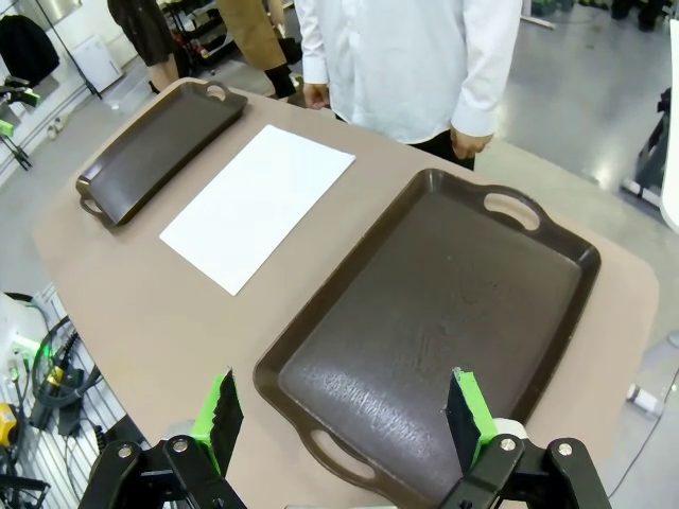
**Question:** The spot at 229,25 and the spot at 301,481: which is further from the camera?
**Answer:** the spot at 229,25

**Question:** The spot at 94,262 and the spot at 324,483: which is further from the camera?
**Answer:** the spot at 94,262

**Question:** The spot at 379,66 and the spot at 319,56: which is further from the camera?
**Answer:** the spot at 319,56

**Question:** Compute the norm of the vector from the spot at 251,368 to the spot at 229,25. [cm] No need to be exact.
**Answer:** approx. 195cm

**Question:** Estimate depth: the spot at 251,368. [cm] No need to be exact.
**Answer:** approx. 46cm

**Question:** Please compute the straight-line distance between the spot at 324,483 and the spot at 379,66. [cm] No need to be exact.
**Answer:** approx. 68cm

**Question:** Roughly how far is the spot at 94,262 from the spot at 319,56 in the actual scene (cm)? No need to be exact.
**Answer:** approx. 64cm

